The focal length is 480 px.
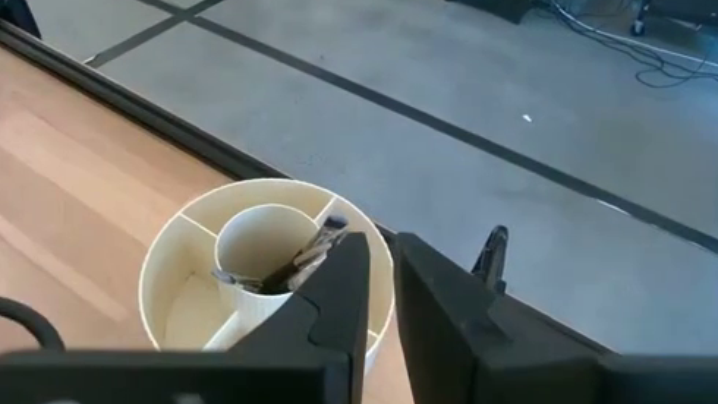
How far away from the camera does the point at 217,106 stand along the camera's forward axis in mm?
1832

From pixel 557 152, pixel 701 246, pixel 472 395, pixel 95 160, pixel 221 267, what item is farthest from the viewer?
pixel 557 152

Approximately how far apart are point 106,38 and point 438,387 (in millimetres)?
2376

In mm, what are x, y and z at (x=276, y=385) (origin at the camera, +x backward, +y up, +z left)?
(-34, -13, 6)

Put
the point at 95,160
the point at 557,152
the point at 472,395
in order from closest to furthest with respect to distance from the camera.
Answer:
the point at 472,395, the point at 95,160, the point at 557,152

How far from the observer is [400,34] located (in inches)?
93.15

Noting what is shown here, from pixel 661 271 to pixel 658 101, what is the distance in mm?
1040

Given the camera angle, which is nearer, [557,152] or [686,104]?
[557,152]

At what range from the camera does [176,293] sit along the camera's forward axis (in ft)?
1.10

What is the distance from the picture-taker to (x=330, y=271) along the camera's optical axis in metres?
0.08

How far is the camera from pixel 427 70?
217.5 cm

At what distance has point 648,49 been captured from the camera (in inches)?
100.39

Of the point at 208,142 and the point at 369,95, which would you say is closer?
the point at 208,142

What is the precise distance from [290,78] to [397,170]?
2.162 feet

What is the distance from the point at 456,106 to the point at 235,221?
73.72 inches

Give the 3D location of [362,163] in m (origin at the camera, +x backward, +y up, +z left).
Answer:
(-1.732, 0.143, -0.011)

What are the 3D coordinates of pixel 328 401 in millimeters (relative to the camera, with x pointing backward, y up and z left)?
(-46, -19, 3)

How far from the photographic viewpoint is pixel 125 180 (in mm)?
425

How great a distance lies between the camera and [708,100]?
230.7 centimetres

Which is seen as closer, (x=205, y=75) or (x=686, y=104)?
(x=205, y=75)

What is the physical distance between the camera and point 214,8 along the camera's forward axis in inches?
91.00

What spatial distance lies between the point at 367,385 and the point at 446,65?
81.69 inches

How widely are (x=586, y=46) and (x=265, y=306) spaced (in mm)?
2728
